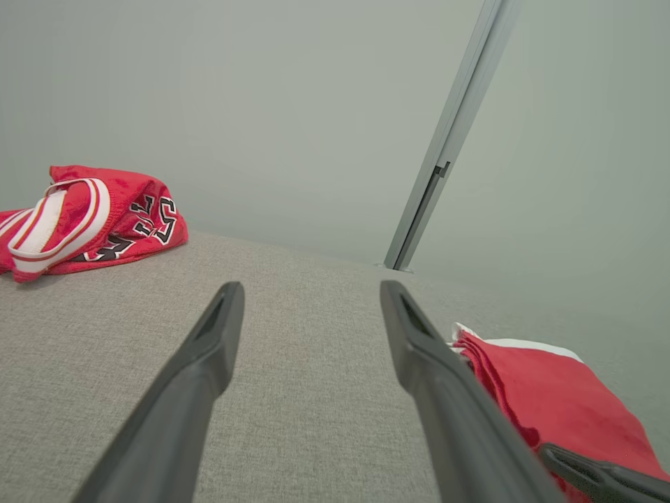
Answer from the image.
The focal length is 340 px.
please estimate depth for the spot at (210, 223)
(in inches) 29.2 in
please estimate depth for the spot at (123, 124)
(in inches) 24.9 in
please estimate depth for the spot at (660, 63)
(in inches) 26.5 in
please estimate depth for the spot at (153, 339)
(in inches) 10.2 in
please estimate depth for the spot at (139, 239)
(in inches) 14.3 in
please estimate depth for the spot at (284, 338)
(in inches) 11.8 in
